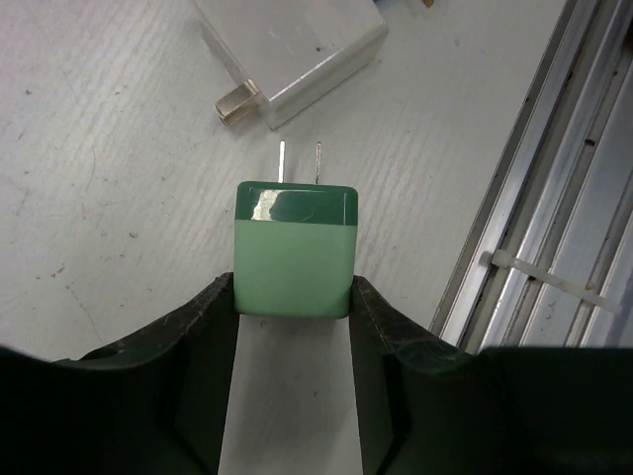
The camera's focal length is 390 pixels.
(1) Does the gap between the lens and the table at pixel [99, 148] exceed 10 in?
Solution: No
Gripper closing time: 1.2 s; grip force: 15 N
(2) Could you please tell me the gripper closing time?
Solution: 1.2 s
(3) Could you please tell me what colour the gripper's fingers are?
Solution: Black
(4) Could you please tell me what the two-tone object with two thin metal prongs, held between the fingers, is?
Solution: It is a green plug with two metal prongs.
(5) Pixel [525, 58] and the white adapter at pixel [297, 45]: which one is nearer to the camera?
Solution: The white adapter at pixel [297, 45]
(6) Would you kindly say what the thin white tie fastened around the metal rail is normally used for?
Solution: It is normally used to fasten or bundle things together.
